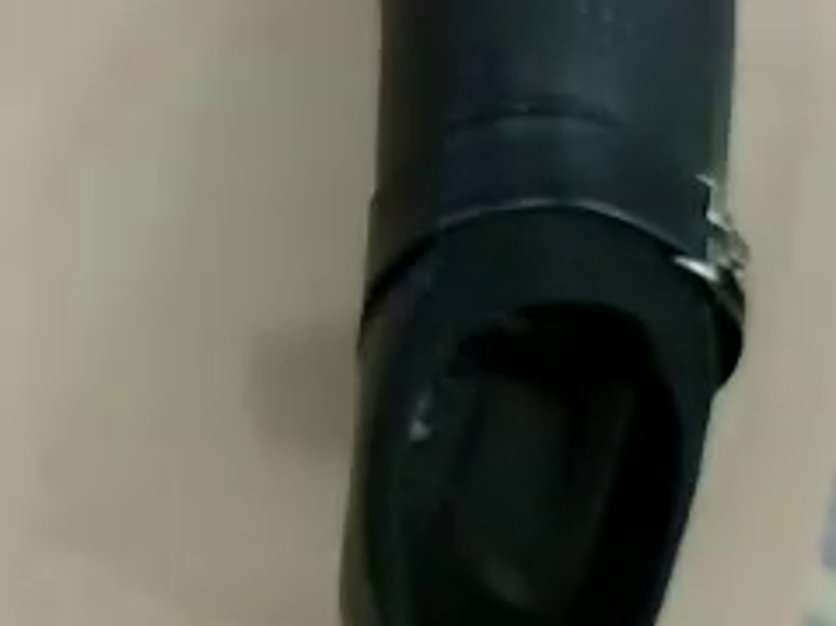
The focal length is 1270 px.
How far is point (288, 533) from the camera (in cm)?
33.4
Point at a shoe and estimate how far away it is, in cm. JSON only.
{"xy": [547, 159], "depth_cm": 23.2}
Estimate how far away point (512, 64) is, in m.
0.242
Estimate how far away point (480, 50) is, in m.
0.245
